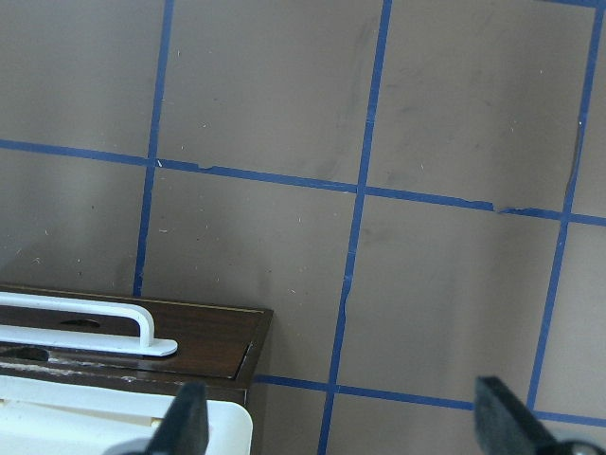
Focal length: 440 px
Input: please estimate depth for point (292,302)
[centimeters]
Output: Looks like 51.8 centimeters.
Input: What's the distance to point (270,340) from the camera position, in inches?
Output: The camera is 20.6 inches from point (270,340).
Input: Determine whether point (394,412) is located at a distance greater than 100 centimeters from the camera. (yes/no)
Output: No
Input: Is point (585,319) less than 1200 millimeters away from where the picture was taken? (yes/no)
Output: Yes
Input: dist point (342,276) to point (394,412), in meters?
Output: It's about 0.177 meters.
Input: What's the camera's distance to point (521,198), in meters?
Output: About 0.504 meters.
